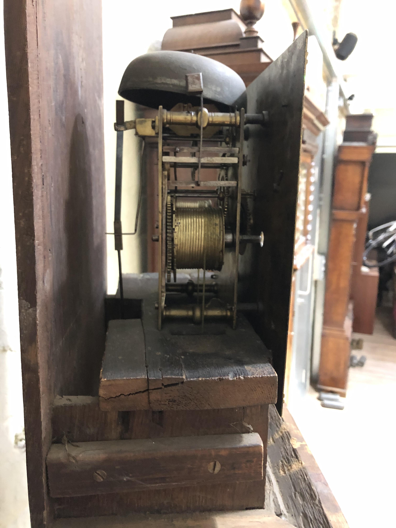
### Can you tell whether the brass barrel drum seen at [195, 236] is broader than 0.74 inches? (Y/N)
Y

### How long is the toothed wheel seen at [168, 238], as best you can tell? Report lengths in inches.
Approx. 2.5 inches

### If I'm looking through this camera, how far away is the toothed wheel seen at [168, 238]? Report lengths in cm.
Approx. 41.3 centimetres

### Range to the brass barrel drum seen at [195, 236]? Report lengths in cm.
Approx. 41.4 centimetres

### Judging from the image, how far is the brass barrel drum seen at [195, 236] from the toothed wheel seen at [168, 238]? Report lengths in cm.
Approx. 2.0 centimetres

